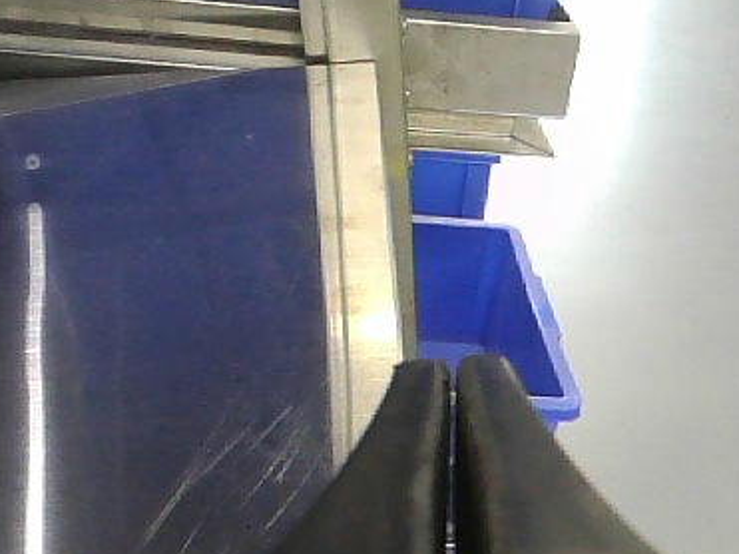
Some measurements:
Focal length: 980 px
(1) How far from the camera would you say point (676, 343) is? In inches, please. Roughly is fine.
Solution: 62 inches
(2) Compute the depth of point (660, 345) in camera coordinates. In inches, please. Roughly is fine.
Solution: 62 inches
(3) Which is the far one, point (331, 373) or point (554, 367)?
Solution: Point (554, 367)
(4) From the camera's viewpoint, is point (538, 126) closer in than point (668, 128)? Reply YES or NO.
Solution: YES
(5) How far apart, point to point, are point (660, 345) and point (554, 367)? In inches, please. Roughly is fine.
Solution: 24 inches
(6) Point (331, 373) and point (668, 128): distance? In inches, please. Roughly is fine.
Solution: 81 inches
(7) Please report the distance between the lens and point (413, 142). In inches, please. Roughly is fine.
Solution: 30 inches
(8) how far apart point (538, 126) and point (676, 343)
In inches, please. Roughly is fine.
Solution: 37 inches
